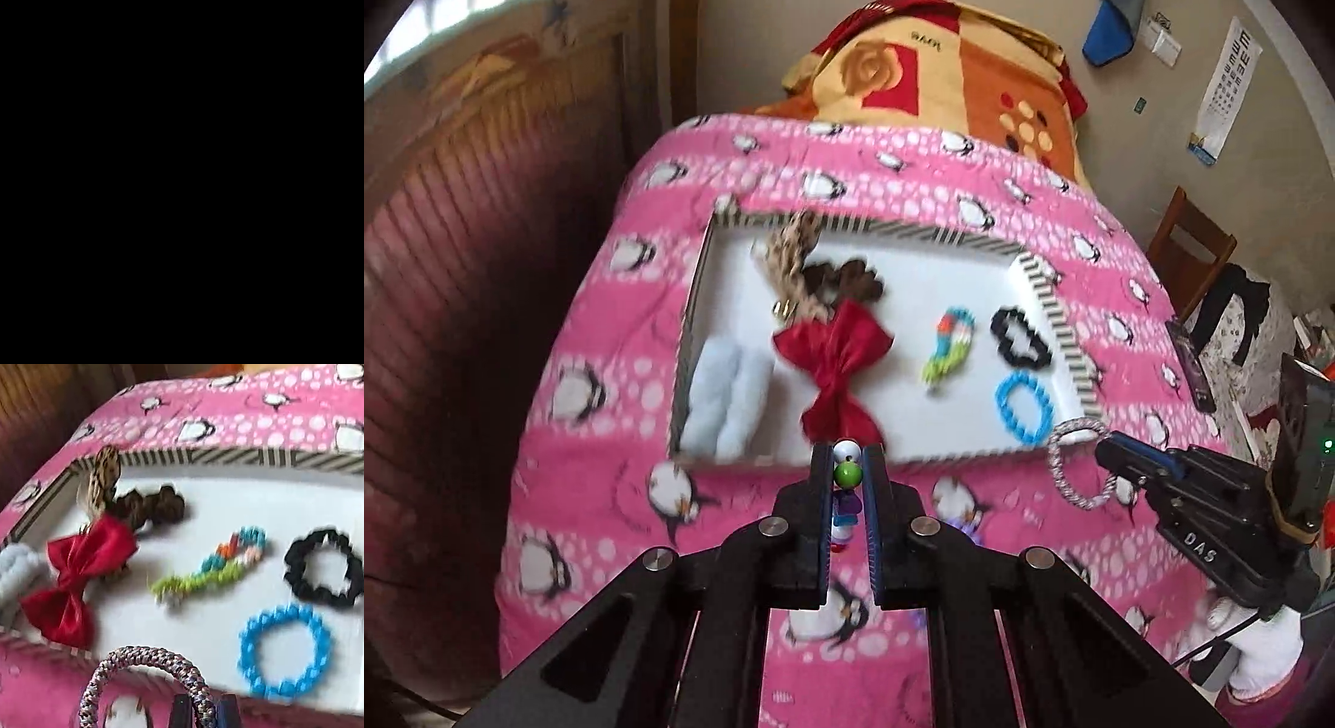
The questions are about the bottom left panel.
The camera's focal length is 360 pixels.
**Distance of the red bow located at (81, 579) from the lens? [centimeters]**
27.0

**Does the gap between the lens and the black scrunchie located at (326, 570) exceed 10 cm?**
yep

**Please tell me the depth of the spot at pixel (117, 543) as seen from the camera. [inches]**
10.9

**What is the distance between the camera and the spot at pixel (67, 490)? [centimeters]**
39.7

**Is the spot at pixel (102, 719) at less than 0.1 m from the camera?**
nope

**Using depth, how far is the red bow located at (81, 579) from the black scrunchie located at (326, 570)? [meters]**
0.181

